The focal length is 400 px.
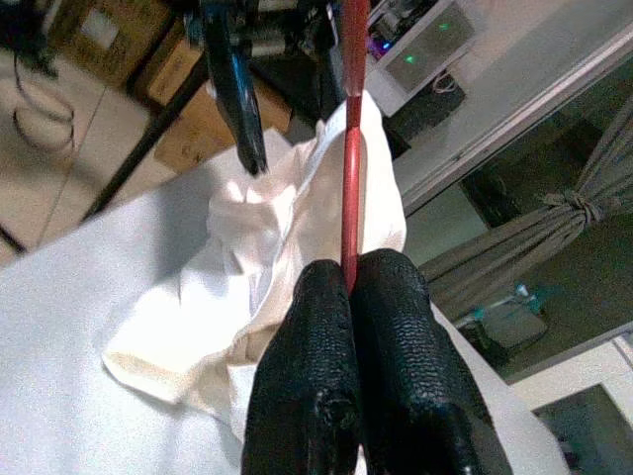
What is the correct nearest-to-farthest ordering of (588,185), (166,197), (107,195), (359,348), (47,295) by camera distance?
(359,348)
(47,295)
(166,197)
(107,195)
(588,185)

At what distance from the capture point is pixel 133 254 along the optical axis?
252 millimetres

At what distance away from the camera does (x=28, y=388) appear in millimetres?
173

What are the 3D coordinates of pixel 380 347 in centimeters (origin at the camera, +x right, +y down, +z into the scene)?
(1.1, 1.9, 6.5)

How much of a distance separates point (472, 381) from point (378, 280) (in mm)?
24

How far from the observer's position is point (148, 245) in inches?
10.43

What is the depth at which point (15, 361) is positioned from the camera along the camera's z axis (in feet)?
0.573

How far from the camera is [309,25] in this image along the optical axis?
0.196 m

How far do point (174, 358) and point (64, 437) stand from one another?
2.54 inches

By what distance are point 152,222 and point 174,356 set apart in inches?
3.94

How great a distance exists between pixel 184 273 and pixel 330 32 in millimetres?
176

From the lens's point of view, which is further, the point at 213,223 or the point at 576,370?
the point at 576,370

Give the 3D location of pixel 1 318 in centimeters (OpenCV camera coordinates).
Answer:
(-14.2, 3.9, 18.0)

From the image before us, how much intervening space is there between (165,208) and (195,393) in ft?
0.450

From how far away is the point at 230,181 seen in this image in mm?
373

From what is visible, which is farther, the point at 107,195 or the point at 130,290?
the point at 107,195

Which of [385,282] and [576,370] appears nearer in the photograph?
[385,282]

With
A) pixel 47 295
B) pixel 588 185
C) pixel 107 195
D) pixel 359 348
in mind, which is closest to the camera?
pixel 359 348

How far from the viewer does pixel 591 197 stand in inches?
45.65

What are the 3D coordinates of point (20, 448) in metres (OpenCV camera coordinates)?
(-0.118, 0.086, 0.160)

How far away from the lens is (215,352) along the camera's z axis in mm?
248

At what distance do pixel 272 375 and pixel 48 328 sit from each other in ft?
0.593

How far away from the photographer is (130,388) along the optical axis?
0.667 feet
